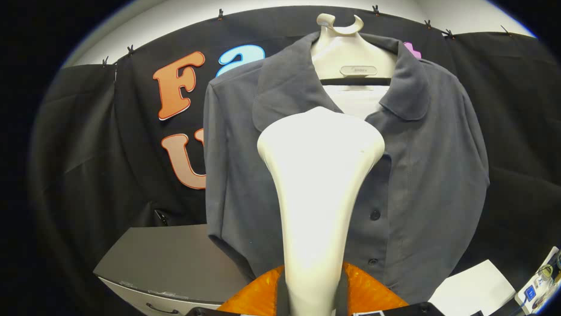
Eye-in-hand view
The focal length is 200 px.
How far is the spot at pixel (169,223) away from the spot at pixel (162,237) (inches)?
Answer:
29.2 inches or so.
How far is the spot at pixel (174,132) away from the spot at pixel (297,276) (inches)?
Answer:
41.0 inches or so.
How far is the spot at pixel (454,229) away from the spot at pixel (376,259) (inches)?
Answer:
6.3 inches or so.
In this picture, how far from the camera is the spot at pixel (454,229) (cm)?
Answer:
Its depth is about 22.1 centimetres.
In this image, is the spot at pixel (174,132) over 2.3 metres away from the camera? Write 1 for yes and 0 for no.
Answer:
0
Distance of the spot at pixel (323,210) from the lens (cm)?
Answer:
Roughly 10.3 centimetres.
